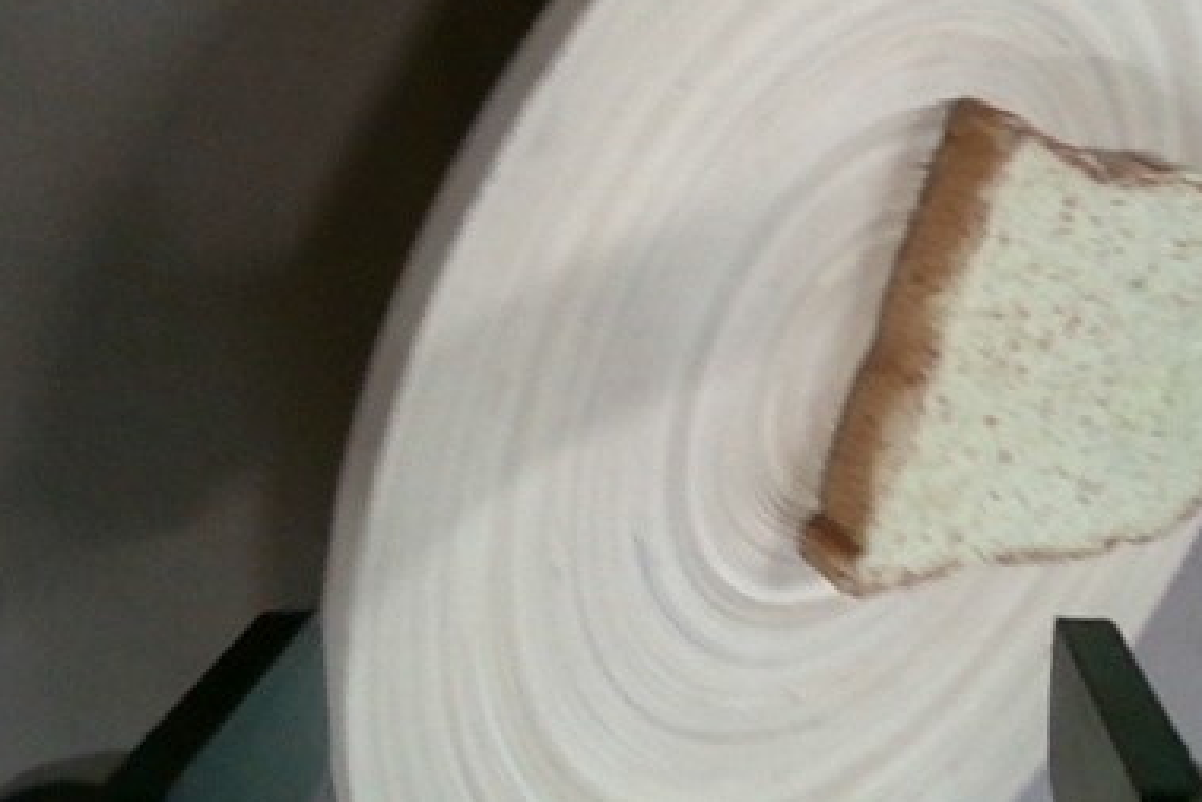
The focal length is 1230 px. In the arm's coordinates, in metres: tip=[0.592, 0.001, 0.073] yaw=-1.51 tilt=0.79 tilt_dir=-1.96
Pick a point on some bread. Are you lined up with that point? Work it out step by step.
Bread: at (1076, 347)
Where the gripper would land, going straight down: (479, 516)
Offset right in the picture ≈ 0.163 m
Offset up in the picture ≈ -0.029 m, ignoring height (the point only appears above the landing spot because of the viewpoint)
Picture right, in the arm's axes = (cos(yaw), sin(yaw)) = (cos(-1.51), sin(-1.51)) = (0.061, -0.998)
Picture up, in the arm's axes = (-sin(yaw), cos(yaw)) = (0.998, 0.061)
Move = offset right × picture right + offset up × picture up = 0.163 × (0.061, -0.998) + (-0.029) × (0.998, 0.061) = (-0.019, -0.164) m
Goal = tip + move = (0.592, 0.001) + (-0.019, -0.164) = (0.573, -0.163) m
Distance to move = √((-0.019)² + (-0.164)²) = 0.165 m
Lined up (within 0.02 m)? 0.165 ≥ 0.02, so no
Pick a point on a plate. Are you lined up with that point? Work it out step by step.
Plate: at (632, 749)
Where the gripper would land, going straight down: (479, 516)
Offset right in the picture ≈ 0.034 m
Offset up in the picture ≈ -0.086 m
Picture right, in the arm's axes = (cos(yaw), sin(yaw)) = (cos(-1.51), sin(-1.51)) = (0.061, -0.998)
Picture up, in the arm's axes = (-sin(yaw), cos(yaw)) = (0.998, 0.061)
Move = offset right × picture right + offset up × picture up = 0.034 × (0.061, -0.998) + (-0.086) × (0.998, 0.061) = (-0.084, -0.039) m
Goal = tip + move = (0.592, 0.001) + (-0.084, -0.039) = (0.508, -0.038) m
Distance to move = √((-0.084)² + (-0.039)²) = 0.093 m
Lined up (within 0.02 m)? 0.093 ≥ 0.02, so no
